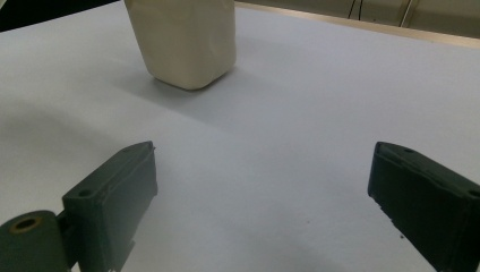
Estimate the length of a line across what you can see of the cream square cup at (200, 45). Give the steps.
Physical size ≈ 9.5 cm
Opposite edges: (138, 45), (234, 45)
Size in the image = 234 − 138 = 96 px
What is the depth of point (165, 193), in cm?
16.1
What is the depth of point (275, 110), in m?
0.22
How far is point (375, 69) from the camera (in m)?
0.27
